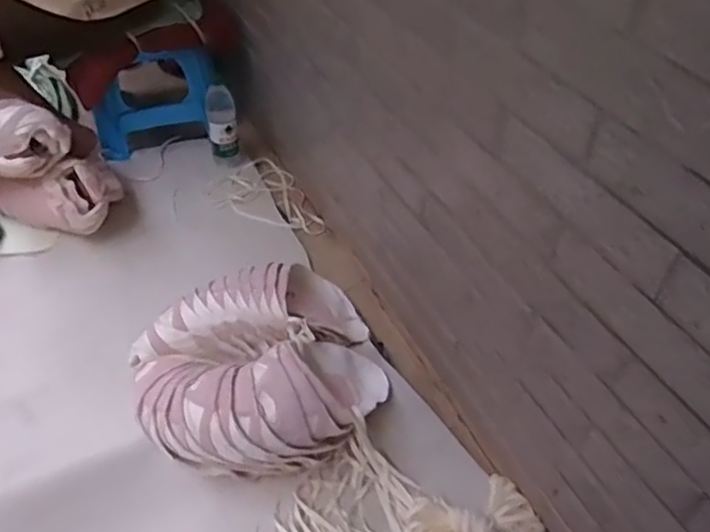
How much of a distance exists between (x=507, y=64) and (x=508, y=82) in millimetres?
18

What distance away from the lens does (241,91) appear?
5.342 feet

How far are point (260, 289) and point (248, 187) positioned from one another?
0.464 metres

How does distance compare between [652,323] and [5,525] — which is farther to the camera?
[5,525]

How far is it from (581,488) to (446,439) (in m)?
0.258

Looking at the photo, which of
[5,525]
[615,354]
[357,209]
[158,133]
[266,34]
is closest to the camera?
[615,354]

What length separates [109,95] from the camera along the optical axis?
4.670ft

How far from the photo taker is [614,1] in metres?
0.500

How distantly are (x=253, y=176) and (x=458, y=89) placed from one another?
0.788m

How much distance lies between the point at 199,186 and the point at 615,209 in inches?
41.88

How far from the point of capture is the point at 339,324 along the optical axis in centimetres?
110.0

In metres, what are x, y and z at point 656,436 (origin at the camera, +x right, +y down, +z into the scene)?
(0.291, 0.165, 0.608)

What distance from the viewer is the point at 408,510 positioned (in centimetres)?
91.0

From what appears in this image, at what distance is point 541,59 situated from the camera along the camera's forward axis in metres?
0.597

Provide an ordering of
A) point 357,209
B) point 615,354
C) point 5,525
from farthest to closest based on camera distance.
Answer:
point 357,209
point 5,525
point 615,354

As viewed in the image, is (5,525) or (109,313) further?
(109,313)

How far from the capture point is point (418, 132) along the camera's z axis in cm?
85.1

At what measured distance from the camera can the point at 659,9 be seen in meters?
0.465

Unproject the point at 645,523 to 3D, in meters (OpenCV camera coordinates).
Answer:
(0.309, 0.273, 0.670)

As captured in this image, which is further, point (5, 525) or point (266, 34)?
point (266, 34)

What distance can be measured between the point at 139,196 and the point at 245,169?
0.249m

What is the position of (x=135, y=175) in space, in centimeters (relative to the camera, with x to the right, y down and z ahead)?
(-51.4, -21.2, 147.7)

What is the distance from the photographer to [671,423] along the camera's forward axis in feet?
1.916
